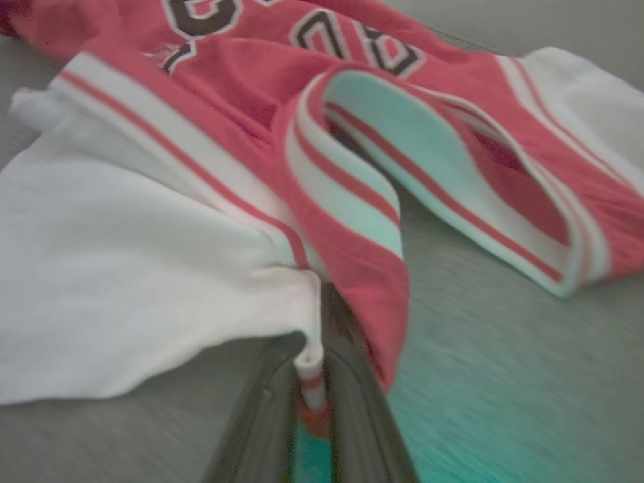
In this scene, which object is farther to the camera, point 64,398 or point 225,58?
point 225,58

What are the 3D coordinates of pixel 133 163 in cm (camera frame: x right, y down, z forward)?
(-6.2, -2.6, 10.8)

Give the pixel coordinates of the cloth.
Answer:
(350,133)

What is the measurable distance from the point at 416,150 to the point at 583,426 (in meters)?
0.102

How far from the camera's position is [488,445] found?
3.35 inches

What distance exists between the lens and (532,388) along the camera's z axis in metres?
0.096

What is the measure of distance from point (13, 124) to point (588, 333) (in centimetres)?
24.3

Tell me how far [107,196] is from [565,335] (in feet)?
0.505

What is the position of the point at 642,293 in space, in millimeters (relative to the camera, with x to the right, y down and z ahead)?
(121, 20, 124)

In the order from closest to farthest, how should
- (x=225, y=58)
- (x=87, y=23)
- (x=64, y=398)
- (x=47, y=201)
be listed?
1. (x=64, y=398)
2. (x=47, y=201)
3. (x=225, y=58)
4. (x=87, y=23)

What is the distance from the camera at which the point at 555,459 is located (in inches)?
3.34

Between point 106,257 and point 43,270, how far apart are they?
0.019 metres

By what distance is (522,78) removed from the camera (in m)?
0.189

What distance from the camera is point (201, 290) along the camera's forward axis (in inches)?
3.72

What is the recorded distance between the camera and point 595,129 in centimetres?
17.1

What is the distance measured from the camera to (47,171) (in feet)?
0.354

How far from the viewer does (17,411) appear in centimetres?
7.7
